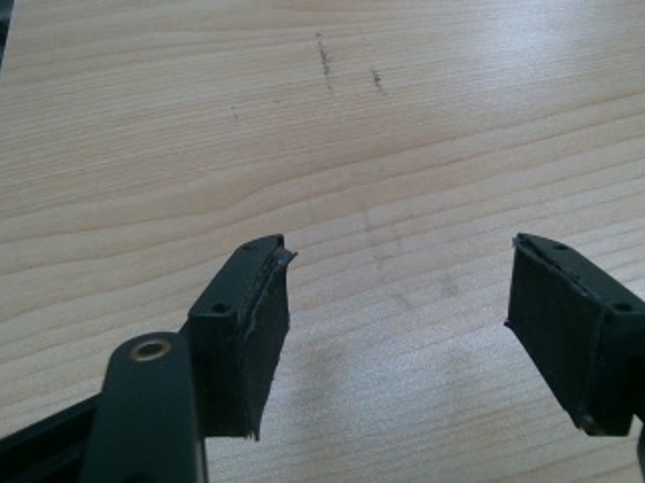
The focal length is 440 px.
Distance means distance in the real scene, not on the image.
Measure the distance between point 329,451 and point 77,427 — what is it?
7.7cm

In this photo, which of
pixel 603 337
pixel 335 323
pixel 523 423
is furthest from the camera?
pixel 335 323

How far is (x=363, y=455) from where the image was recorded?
12.3cm

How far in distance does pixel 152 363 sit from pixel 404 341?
0.291 ft

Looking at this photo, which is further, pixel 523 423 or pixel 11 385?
pixel 11 385

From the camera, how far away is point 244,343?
7.3 cm

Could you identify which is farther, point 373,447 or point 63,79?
point 63,79

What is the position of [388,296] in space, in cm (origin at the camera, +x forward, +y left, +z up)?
(14.5, -2.2, -1.8)

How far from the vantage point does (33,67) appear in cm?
22.0

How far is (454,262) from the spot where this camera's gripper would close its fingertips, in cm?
4.7

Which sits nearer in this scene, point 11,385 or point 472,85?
point 11,385

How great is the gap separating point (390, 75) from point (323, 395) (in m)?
0.14

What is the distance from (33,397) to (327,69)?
16.7cm

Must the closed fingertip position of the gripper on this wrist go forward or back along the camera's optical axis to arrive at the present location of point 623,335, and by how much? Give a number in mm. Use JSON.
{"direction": "back", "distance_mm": 43}

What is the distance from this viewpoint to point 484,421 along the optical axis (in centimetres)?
12.3

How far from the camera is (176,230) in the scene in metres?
0.17

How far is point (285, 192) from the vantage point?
0.17 metres

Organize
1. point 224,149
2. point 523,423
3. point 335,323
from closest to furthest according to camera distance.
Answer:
1. point 523,423
2. point 335,323
3. point 224,149

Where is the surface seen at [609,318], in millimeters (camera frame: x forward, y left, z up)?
(67, -47, -13)

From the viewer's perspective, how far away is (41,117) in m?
0.20

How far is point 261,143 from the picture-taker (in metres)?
0.18

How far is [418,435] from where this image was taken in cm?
12.3

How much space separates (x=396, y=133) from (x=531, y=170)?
0.06 meters

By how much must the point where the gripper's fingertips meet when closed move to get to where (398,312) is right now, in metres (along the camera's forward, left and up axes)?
(0.031, -0.007, -0.021)

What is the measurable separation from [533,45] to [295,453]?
0.20 meters

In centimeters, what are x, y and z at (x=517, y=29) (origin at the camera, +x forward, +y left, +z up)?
(20.1, -9.3, 10.1)

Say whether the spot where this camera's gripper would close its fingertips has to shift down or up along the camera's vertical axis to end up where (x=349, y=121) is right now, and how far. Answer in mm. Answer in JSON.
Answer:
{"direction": "up", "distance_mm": 52}
